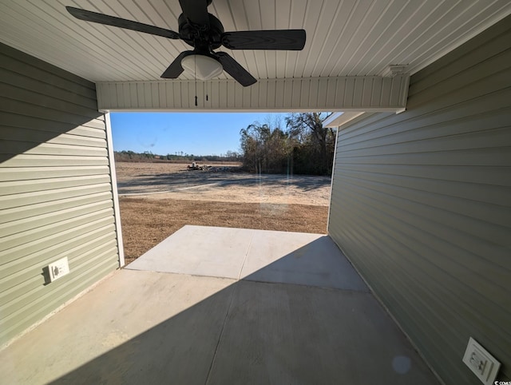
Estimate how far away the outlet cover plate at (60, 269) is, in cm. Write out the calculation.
Edge pixels: (48, 273), (68, 264)
Actual size ≈ 21.7 cm
Size in pixels = sqrt((68 - 48)^2 + (273 - 264)^2) = 22 px
Focal length ≈ 180 px
Distance from the camera = focal length * actual size / size in pixels = 180 * 21.7 / 22 = 177.5 cm
